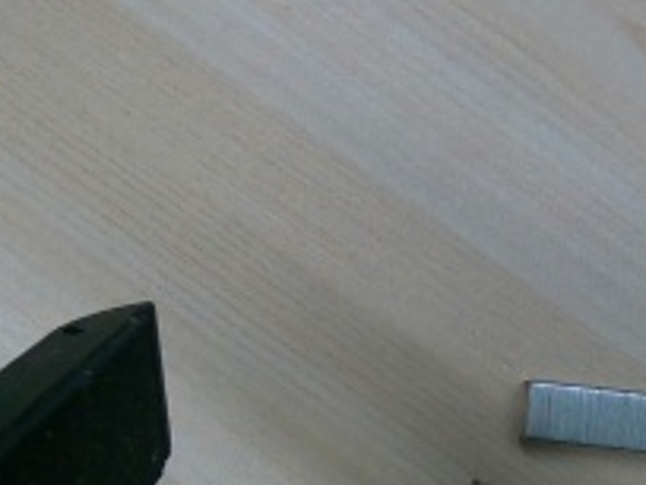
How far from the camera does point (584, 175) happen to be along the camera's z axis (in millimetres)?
156

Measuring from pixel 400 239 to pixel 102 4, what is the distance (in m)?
0.094

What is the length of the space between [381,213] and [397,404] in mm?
43

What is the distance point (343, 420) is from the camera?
14.9cm

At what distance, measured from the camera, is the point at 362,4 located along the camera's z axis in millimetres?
173

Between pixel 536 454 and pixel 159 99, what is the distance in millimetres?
120

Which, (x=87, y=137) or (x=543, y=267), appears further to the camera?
(x=87, y=137)

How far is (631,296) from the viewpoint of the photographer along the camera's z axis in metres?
0.148

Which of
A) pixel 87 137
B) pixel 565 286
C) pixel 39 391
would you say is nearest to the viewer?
pixel 39 391

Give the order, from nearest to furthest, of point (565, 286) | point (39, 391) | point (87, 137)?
1. point (39, 391)
2. point (565, 286)
3. point (87, 137)

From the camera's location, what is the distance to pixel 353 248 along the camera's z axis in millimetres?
158

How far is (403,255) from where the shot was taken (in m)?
0.157

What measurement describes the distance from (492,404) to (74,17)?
13.6 centimetres

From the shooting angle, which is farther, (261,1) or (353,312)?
(261,1)

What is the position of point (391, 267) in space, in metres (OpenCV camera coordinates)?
(0.016, 0.006, 0.156)

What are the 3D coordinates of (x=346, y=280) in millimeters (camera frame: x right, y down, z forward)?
(6, 9, 157)

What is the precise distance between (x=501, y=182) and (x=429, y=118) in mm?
23

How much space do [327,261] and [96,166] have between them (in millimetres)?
59

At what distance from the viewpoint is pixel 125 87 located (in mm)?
174

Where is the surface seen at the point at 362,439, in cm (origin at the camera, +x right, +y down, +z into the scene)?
(0.9, 4.3, 14.8)

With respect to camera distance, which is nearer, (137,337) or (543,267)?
(137,337)

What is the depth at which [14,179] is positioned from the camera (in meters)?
0.172

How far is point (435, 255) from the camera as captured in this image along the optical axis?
0.511 feet
